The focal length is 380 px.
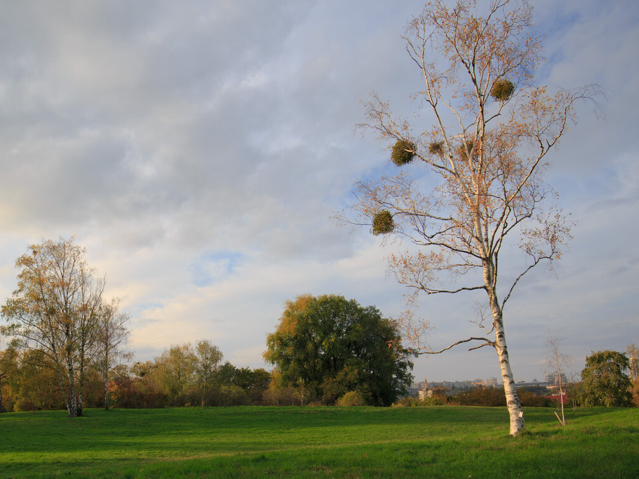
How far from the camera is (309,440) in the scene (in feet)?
64.4

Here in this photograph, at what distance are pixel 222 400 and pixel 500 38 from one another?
4854 cm

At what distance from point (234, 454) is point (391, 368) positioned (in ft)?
115

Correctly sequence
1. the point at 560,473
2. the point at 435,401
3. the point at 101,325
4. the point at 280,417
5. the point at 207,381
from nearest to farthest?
the point at 560,473 → the point at 280,417 → the point at 101,325 → the point at 435,401 → the point at 207,381

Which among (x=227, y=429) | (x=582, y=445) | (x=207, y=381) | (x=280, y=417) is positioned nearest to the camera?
(x=582, y=445)

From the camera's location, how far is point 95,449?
1760cm

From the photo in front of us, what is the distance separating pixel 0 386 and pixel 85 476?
51993mm

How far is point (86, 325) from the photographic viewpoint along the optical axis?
118 feet

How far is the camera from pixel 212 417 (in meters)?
31.4

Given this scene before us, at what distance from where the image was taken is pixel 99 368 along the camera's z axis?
36.9 meters

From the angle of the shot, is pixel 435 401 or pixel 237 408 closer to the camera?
pixel 237 408

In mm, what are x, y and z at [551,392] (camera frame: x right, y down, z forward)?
(11304, 7474, 18691)

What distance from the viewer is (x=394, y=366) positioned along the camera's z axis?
44509mm

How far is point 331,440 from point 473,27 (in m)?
19.4

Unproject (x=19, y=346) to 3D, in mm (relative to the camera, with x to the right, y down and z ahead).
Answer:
(-25859, 9216, 32458)

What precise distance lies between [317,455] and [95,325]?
33.8m

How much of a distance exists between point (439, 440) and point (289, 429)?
13.8 meters

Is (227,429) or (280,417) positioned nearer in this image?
(227,429)

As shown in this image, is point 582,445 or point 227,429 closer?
point 582,445

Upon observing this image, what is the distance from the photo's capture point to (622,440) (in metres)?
10.5

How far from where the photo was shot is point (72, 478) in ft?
29.9

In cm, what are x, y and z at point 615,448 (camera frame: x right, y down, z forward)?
(740, 525, 963)

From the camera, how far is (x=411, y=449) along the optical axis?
1151 centimetres
